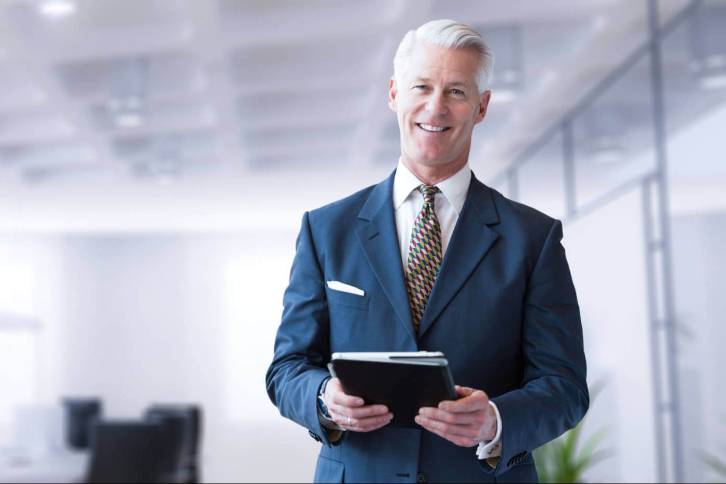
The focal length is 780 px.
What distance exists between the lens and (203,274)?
11523mm

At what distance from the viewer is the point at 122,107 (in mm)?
5375

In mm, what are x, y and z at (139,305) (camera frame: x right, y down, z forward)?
(-3258, 923, 11312)

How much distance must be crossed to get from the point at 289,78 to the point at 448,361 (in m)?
4.50

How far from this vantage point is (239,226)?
1170 cm

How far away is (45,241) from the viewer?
11.2 m

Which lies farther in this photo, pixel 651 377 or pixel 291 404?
pixel 651 377

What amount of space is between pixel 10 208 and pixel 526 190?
7070 mm

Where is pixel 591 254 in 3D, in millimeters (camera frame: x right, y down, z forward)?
(1402, 76, 4758)

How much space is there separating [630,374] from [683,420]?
1.89 feet

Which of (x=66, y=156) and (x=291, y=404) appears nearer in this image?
(x=291, y=404)

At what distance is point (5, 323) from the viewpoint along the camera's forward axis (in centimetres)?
745

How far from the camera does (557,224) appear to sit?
1.25m

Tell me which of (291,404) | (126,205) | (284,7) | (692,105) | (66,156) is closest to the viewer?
(291,404)

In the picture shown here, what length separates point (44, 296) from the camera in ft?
36.2

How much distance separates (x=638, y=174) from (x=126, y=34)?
3.04 meters

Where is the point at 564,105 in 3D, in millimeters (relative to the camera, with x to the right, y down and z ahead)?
(1579, -1069, 6074)

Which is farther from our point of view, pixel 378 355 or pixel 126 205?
pixel 126 205

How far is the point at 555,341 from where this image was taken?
1170 mm

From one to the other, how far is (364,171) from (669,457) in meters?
5.47

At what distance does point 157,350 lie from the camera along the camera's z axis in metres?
11.2

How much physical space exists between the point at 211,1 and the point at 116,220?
24.4 feet

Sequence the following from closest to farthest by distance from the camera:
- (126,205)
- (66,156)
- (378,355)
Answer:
(378,355) < (66,156) < (126,205)
